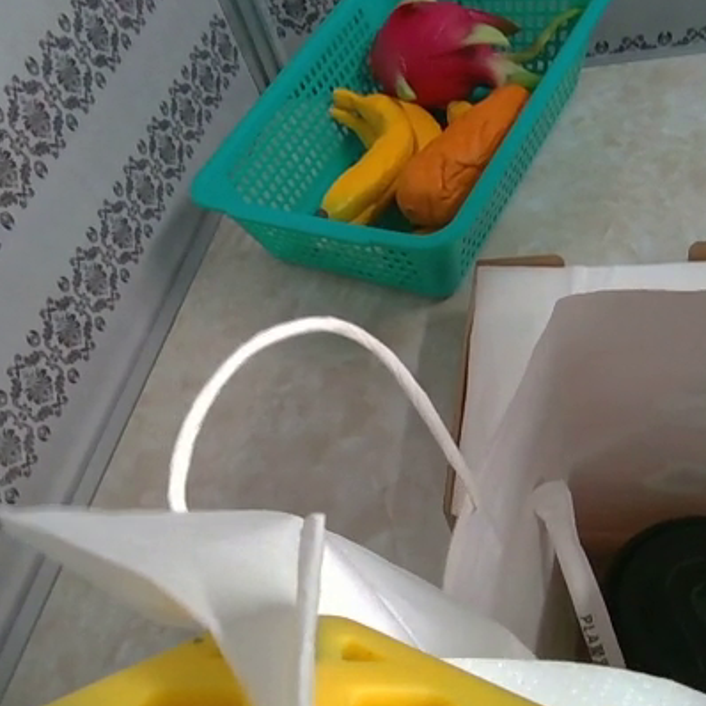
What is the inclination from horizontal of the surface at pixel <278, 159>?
73°
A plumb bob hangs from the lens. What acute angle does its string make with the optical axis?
41°
